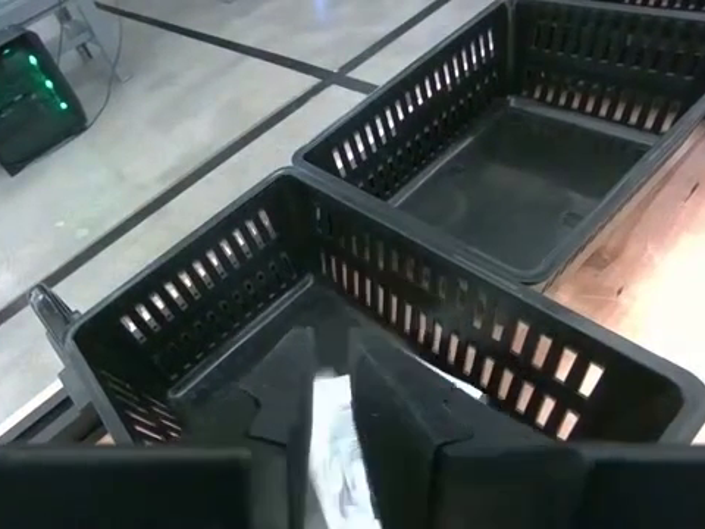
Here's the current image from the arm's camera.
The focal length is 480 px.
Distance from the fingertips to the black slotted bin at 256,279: 10 cm.
